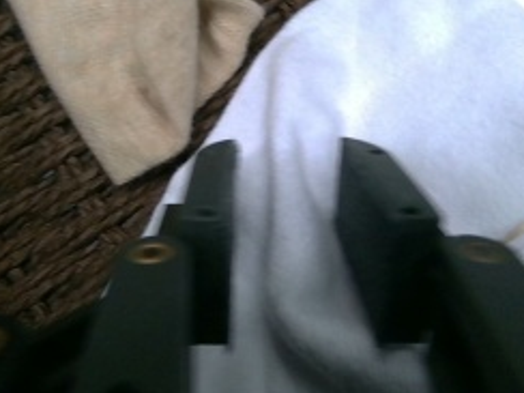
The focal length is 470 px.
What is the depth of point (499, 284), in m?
0.06
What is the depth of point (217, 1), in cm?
12.5
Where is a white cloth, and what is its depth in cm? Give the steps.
Position in the image: (490, 54)
Edge pixels: (285, 28), (519, 223)
Apparent span = sqrt((519 - 285)**2 + (223 - 28)**2) = 305 px
Actual span ~ 6.9 cm
Depth = focal length * actual span / apparent span = 470 * 6.9 / 305 = 10.6 cm
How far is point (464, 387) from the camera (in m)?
0.06
